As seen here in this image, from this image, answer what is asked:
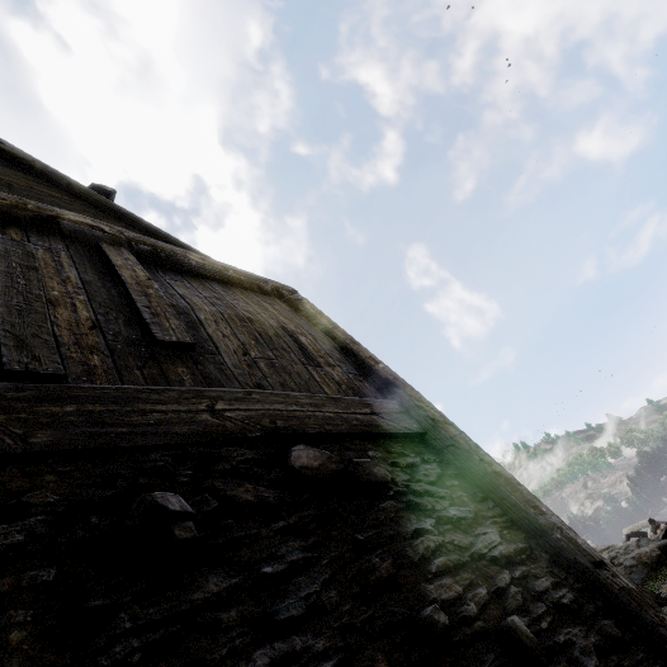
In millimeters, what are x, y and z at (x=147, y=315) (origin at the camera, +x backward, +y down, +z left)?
(-2731, -111, 1206)

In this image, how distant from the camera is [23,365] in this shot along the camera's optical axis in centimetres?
188

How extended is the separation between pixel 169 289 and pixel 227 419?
1695mm

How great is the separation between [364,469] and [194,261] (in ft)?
9.57

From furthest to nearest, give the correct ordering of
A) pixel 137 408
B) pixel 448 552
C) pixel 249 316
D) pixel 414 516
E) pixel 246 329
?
1. pixel 249 316
2. pixel 246 329
3. pixel 414 516
4. pixel 448 552
5. pixel 137 408

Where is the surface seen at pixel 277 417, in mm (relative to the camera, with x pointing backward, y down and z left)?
(-2460, 518, 338)

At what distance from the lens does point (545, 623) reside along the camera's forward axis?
1943 mm

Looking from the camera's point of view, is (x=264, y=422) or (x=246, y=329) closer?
(x=264, y=422)

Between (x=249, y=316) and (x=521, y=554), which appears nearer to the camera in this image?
(x=521, y=554)

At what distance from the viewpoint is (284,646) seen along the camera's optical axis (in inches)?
53.2

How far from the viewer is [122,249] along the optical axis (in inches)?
144

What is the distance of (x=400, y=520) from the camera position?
2.19 metres

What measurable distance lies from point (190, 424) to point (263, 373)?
0.92 m

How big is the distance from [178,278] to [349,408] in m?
2.10

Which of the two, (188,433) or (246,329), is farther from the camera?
(246,329)

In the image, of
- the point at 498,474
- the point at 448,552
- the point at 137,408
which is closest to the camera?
the point at 137,408

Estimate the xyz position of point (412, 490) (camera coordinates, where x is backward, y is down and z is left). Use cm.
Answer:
(-253, 101, -51)

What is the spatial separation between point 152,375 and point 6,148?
3.77m

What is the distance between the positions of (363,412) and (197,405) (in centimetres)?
130

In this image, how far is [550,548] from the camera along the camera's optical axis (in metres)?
2.56

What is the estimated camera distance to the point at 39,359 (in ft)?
6.53

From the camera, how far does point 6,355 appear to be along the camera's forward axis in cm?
189

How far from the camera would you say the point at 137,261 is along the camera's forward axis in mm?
3501
